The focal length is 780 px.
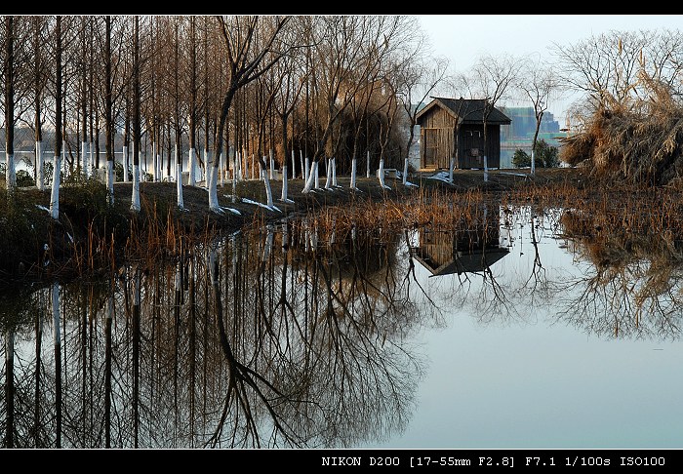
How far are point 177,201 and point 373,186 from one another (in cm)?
1662

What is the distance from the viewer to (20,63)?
1555 cm

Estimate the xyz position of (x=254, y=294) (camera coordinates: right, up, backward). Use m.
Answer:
(-1.43, -0.93, -12.79)

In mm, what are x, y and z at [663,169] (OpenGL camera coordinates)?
(15803, 3323, -38375)

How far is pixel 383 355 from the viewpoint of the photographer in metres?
9.23

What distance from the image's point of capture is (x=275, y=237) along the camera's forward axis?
827 inches

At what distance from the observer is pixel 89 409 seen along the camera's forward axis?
283 inches

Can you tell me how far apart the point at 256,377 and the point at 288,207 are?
2084 centimetres

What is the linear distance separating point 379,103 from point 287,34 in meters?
18.1

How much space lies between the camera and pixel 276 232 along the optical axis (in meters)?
22.2

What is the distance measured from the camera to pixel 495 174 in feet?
158

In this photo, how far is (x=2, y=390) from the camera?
303 inches

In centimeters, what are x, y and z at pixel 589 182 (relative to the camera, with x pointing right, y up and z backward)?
(1319, 288, -4159)

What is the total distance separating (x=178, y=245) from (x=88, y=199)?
2098 millimetres

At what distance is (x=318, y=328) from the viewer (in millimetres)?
10562

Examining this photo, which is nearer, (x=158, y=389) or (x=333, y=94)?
(x=158, y=389)

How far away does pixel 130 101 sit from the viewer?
21047 mm

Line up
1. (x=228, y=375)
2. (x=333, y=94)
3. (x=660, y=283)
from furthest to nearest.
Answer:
(x=333, y=94) > (x=660, y=283) > (x=228, y=375)

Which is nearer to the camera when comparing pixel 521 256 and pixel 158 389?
pixel 158 389

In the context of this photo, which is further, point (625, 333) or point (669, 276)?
point (669, 276)

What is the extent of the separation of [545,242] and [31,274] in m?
12.2

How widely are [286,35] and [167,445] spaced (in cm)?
2555

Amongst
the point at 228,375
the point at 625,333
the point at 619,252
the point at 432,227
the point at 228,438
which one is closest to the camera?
the point at 228,438
